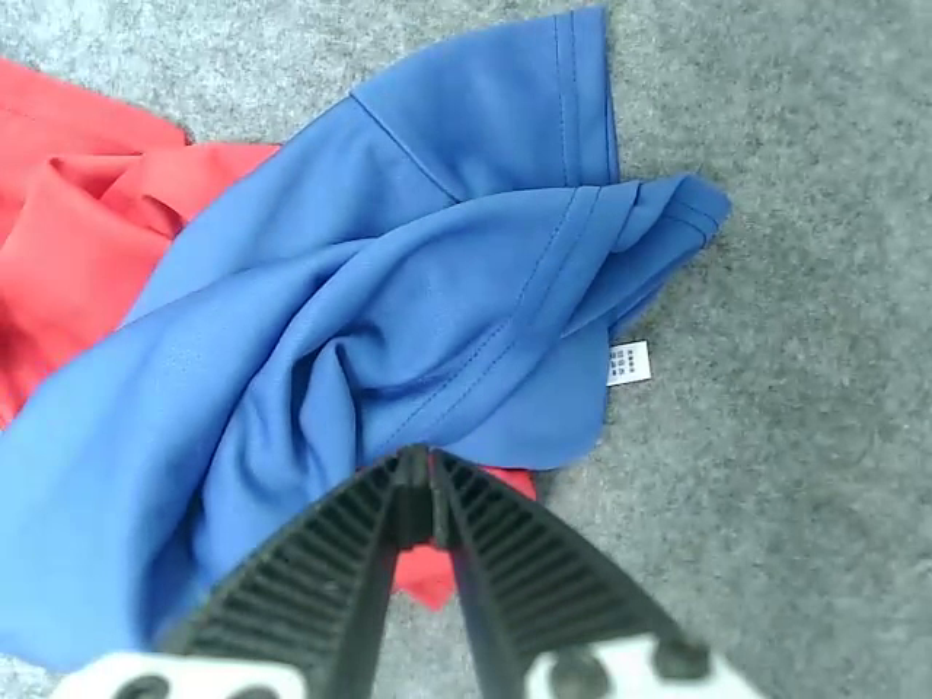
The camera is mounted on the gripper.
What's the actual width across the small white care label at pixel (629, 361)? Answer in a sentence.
Measured across, the small white care label at pixel (629, 361) comes to 1.4 cm.
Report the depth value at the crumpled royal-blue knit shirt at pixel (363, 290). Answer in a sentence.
From the viewpoint of this photo, the crumpled royal-blue knit shirt at pixel (363, 290) is 19.7 cm away.
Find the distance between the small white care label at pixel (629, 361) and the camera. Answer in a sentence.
From where the picture was taken, the small white care label at pixel (629, 361) is about 23.5 cm away.
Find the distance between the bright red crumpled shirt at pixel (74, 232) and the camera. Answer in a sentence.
The depth of the bright red crumpled shirt at pixel (74, 232) is 22.2 cm.
